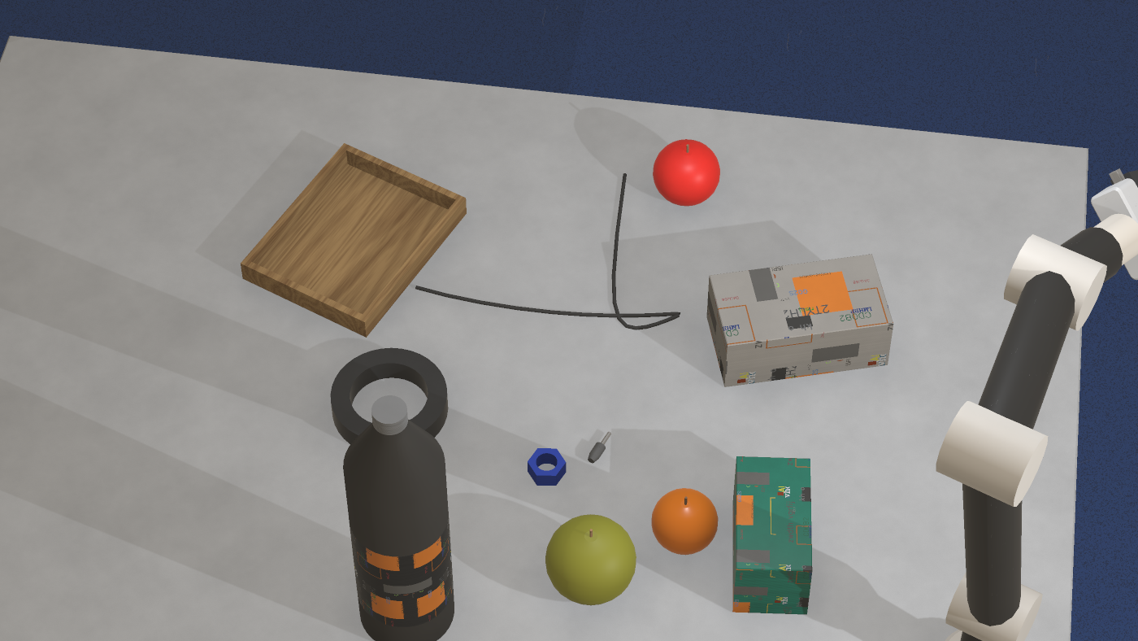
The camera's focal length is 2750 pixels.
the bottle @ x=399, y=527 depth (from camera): 2.37 metres
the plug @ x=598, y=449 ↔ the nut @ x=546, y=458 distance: 0.05 metres
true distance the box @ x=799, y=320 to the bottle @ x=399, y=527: 0.52 metres
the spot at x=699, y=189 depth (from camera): 2.82 metres
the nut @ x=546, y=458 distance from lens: 2.65 metres
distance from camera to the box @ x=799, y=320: 2.68 metres
